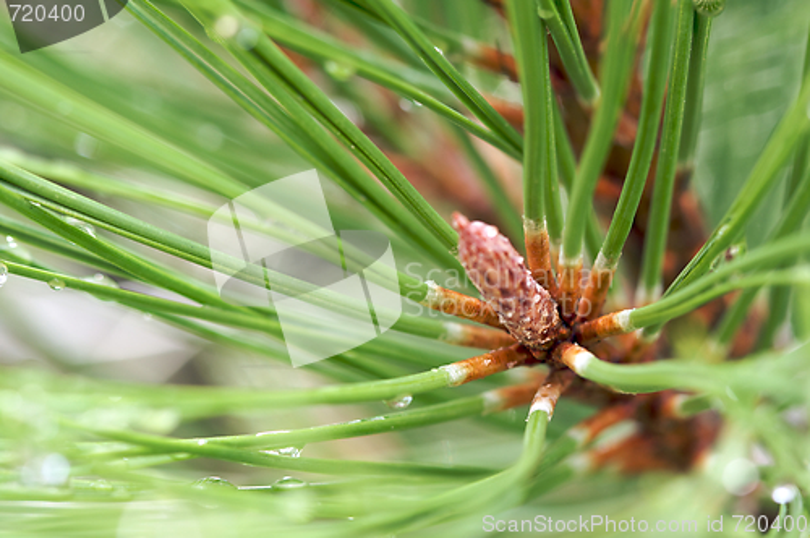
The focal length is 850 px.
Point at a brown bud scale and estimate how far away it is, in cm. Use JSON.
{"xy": [507, 284], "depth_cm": 7.9}
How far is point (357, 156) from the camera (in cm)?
8.0
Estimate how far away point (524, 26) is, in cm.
6.6
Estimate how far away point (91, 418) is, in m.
0.063
